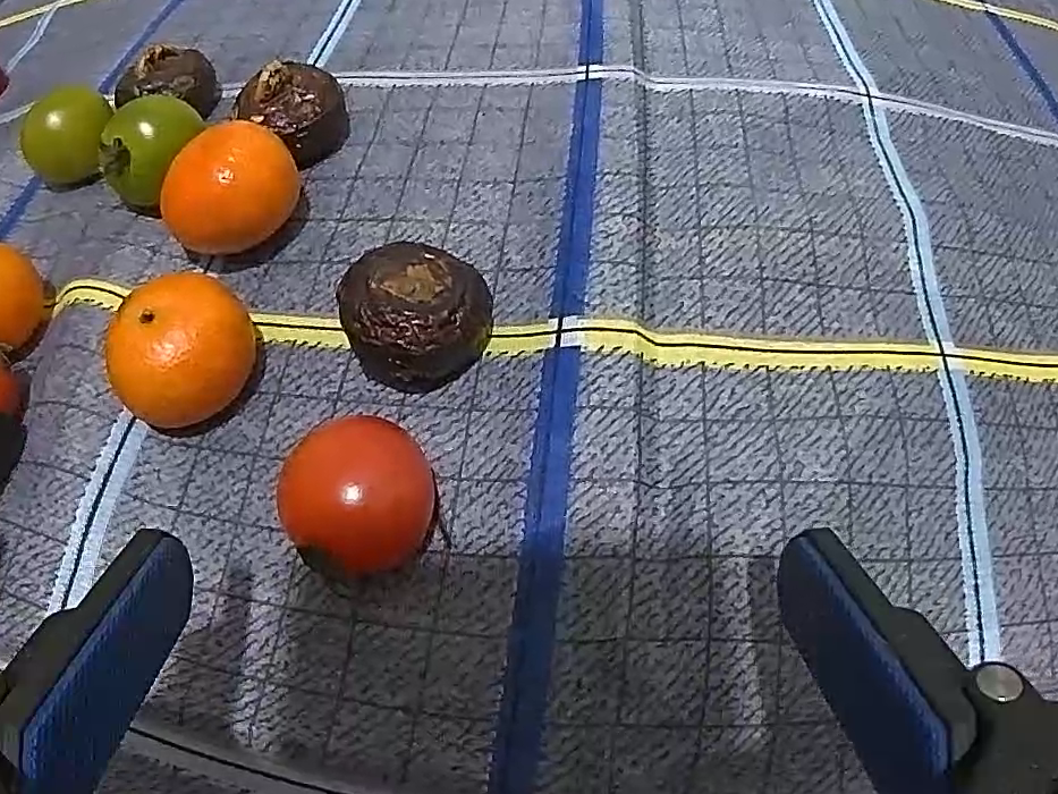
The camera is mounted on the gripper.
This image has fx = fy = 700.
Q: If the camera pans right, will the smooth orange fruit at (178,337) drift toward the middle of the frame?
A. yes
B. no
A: B
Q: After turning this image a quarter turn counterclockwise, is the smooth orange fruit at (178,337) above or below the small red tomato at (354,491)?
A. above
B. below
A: B
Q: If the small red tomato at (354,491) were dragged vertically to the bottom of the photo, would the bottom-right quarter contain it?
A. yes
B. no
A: B
